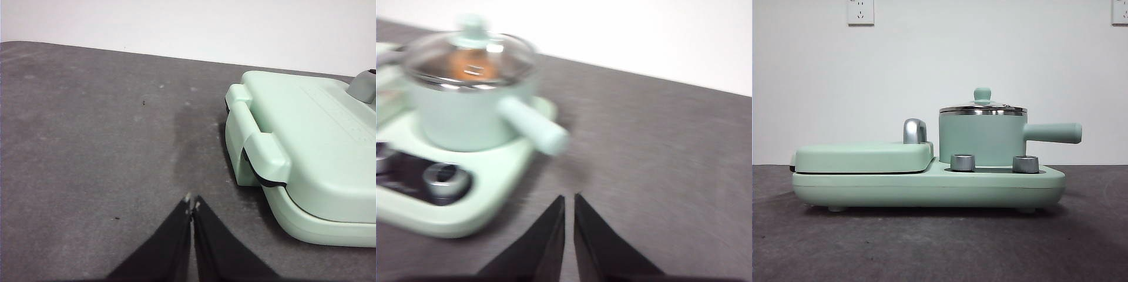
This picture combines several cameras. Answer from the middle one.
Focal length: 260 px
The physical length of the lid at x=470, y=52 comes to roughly 149 mm.
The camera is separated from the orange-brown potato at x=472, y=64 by 281 mm.
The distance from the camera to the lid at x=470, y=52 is 293 mm.
